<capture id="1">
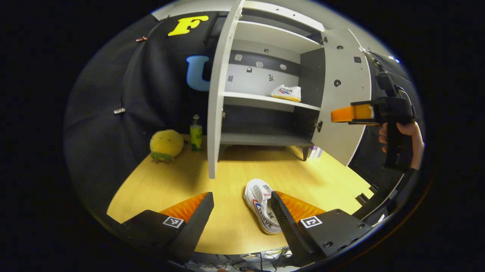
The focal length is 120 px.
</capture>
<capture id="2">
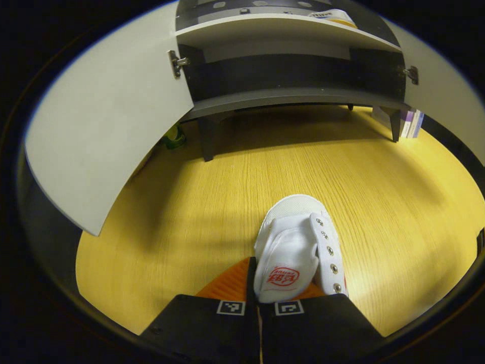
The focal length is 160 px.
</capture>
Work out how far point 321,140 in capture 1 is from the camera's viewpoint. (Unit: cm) 47.4
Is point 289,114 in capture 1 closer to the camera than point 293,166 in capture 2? No
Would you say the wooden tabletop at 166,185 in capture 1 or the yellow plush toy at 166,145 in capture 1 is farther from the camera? yellow plush toy
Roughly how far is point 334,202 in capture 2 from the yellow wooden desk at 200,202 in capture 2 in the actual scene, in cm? 20.4
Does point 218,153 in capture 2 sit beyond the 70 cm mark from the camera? No
